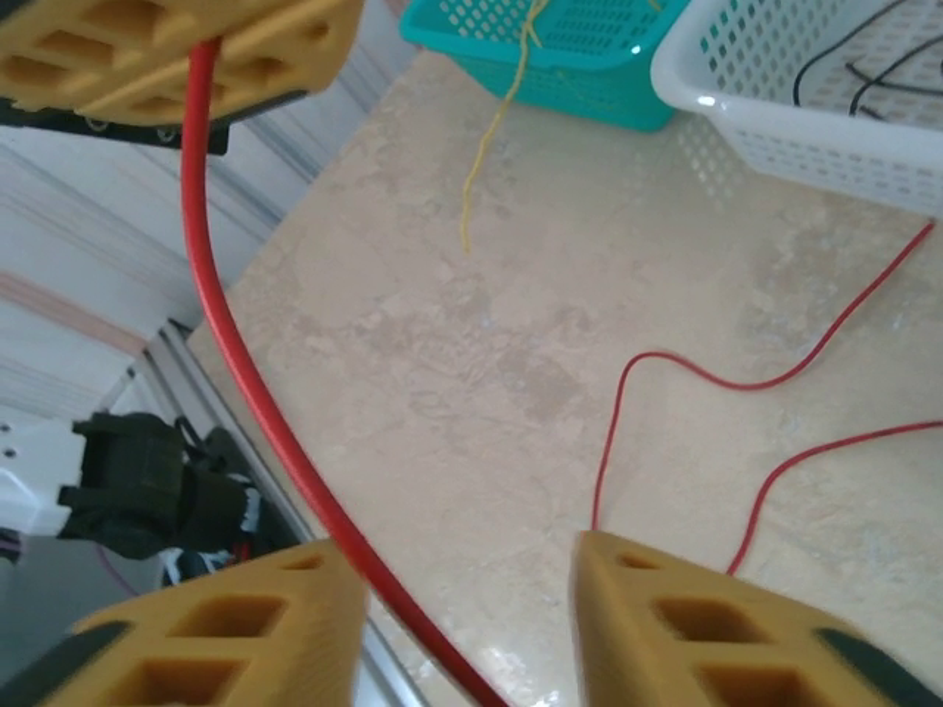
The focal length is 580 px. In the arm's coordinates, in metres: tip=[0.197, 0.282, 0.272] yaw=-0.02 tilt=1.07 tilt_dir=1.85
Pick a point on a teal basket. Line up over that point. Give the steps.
Teal basket: pixel (587, 72)
Where the gripper would land: (719, 643)
Offset right in the image ≈ 0.001 m
Offset up in the image ≈ 0.318 m
Image right, in the arm's axes = (cos(yaw), sin(yaw)) = (cos(-0.02), sin(-0.02)) = (1.000, -0.020)
Image up, in the arm's axes = (-sin(yaw), cos(yaw)) = (0.020, 1.000)
Move = offset right * image right + offset up * image up = 0.001 * (1.000, -0.020) + 0.318 * (0.020, 1.000) = (0.007, 0.318) m
Goal = tip + move = (0.197, 0.282) + (0.007, 0.318) = (0.204, 0.600) m
Length of the move = sqrt(0.007^2 + 0.318^2) = 0.318 m
Already lined up (within 0.02 m)? 0.318 >= 0.02, so no
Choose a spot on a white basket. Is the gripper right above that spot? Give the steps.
White basket: pixel (731, 58)
Where the gripper would land: (719, 643)
Offset right in the image ≈ 0.082 m
Offset up in the image ≈ 0.315 m
Image right, in the arm's axes = (cos(yaw), sin(yaw)) = (cos(-0.02), sin(-0.02)) = (1.000, -0.020)
Image up, in the arm's axes = (-sin(yaw), cos(yaw)) = (0.020, 1.000)
Move = offset right * image right + offset up * image up = 0.082 * (1.000, -0.020) + 0.315 * (0.020, 1.000) = (0.088, 0.313) m
Goal = tip + move = (0.197, 0.282) + (0.088, 0.313) = (0.285, 0.595) m
Length of the move = sqrt(0.088^2 + 0.313^2) = 0.325 m
Lined up (within 0.02 m)? 0.325 >= 0.02, so no
